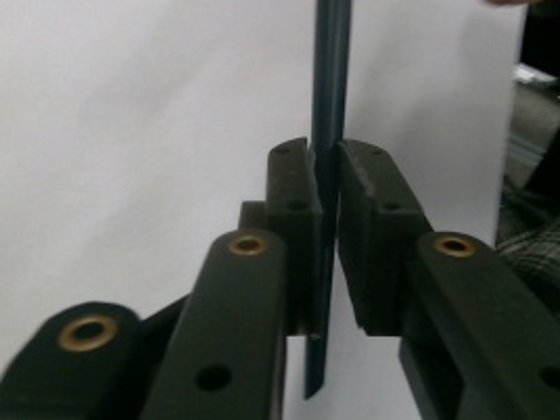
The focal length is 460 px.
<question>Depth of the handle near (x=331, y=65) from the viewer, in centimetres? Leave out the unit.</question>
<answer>10.5</answer>
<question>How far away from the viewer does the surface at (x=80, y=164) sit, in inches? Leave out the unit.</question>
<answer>8.4</answer>
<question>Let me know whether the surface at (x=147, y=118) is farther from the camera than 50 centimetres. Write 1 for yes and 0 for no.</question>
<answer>0</answer>
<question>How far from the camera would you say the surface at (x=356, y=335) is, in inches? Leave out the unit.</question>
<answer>7.4</answer>
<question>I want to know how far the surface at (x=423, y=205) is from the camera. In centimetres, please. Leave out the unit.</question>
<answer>24.1</answer>
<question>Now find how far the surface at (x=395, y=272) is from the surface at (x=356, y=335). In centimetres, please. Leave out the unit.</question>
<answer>10.8</answer>
